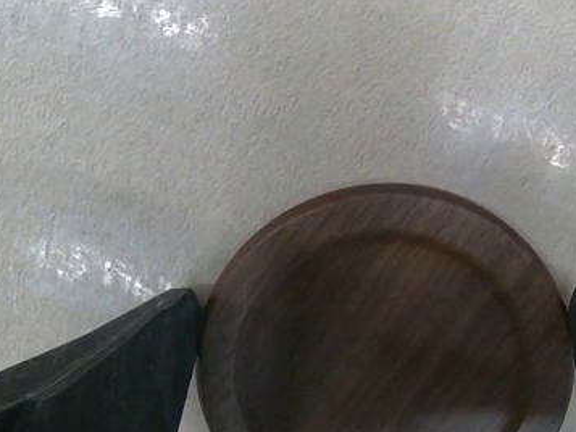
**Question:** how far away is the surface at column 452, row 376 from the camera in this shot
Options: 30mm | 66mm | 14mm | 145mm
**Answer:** 145mm

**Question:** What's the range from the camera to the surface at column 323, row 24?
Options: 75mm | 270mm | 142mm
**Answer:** 142mm

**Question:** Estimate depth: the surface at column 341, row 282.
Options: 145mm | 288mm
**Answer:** 145mm

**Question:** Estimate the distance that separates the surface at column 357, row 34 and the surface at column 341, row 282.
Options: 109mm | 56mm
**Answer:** 56mm

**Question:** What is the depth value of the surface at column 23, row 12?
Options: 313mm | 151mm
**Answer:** 151mm

